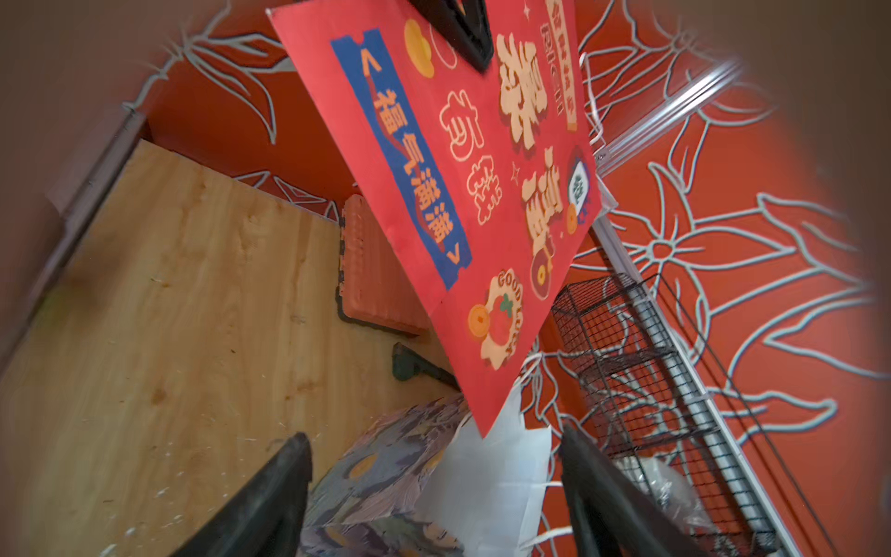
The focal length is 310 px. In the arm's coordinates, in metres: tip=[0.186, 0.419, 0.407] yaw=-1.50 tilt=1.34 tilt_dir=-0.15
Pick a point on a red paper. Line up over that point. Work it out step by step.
Red paper: at (465, 149)
Going straight down, the gripper lands at: (152, 553)
Offset right in the picture ≈ -0.009 m, ignoring height (the point only appears right of the landing spot because of the viewpoint)
Offset up in the picture ≈ 0.133 m
Picture right, in the arm's axes = (cos(yaw), sin(yaw)) = (cos(-1.50), sin(-1.50)) = (0.071, -0.997)
Picture up, in the arm's axes = (-sin(yaw), cos(yaw)) = (0.997, 0.071)
Move = offset right * picture right + offset up * picture up = -0.009 * (0.071, -0.997) + 0.133 * (0.997, 0.071) = (0.132, 0.018) m
New position = tip + move = (0.186, 0.419) + (0.132, 0.018) = (0.318, 0.437) m
Distance to move = sqrt(0.132^2 + 0.018^2) = 0.133 m
Already lined up (within 0.02 m)? 0.133 >= 0.02, so no
